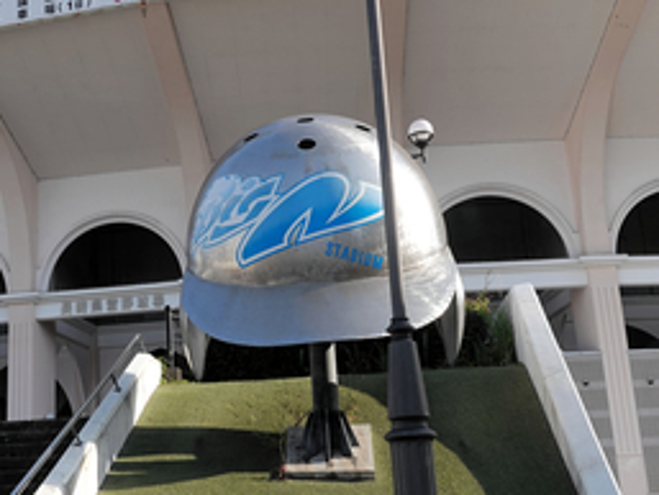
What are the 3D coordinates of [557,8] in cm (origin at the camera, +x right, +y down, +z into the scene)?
(438, -466, 2058)

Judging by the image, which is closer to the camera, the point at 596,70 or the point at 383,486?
the point at 383,486

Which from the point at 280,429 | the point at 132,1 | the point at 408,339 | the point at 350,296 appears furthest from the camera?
the point at 132,1

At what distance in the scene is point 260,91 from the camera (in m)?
21.4

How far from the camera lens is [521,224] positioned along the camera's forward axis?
27766mm

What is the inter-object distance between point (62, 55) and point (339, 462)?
535 inches

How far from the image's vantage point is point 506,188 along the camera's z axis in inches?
908

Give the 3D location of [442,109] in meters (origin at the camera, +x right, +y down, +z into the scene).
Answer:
(2.35, -2.96, 22.25)

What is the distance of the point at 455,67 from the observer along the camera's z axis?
70.2 feet

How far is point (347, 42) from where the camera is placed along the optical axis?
20.8 metres

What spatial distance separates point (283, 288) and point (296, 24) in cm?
1207

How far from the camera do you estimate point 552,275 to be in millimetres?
21968

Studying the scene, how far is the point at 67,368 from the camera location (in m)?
29.5

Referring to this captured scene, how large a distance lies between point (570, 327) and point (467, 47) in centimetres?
926

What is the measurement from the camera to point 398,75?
21279mm

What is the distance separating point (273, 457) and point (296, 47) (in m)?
12.0

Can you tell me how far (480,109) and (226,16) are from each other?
5.85 m

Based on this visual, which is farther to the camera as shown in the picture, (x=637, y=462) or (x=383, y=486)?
(x=637, y=462)

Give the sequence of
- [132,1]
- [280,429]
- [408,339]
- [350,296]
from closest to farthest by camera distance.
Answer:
1. [408,339]
2. [350,296]
3. [280,429]
4. [132,1]

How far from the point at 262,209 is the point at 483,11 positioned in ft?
40.5

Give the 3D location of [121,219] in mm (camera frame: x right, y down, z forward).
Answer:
(-4728, -638, 23017)

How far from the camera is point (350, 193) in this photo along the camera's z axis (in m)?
9.41

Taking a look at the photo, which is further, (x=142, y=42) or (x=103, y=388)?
(x=142, y=42)
